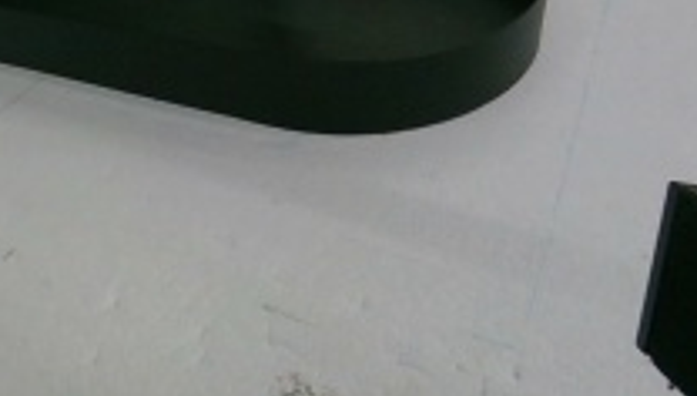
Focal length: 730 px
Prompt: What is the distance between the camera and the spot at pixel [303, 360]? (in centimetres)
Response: approx. 18.8 centimetres

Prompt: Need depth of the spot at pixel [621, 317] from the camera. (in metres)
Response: approx. 0.202 metres

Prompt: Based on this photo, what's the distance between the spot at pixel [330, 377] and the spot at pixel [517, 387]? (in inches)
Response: approx. 1.8 inches

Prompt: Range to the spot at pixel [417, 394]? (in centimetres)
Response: approx. 18.3 centimetres

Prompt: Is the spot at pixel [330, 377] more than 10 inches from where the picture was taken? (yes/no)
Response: no

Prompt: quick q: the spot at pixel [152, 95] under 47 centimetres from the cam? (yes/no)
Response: yes

